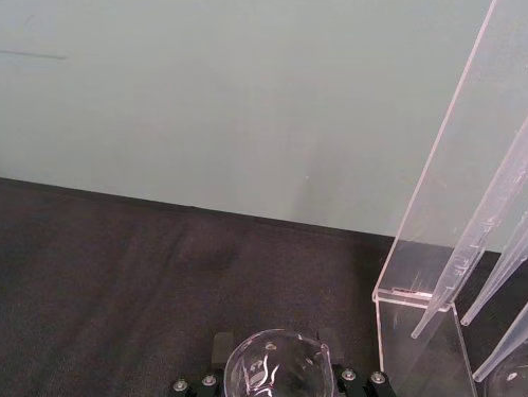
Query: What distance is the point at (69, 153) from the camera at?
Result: That's 63.4 cm.
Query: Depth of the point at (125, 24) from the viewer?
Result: I'd say 49.3 cm.
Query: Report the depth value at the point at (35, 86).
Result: Looks like 56.3 cm.
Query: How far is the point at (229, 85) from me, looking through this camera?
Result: That's 52.9 cm.
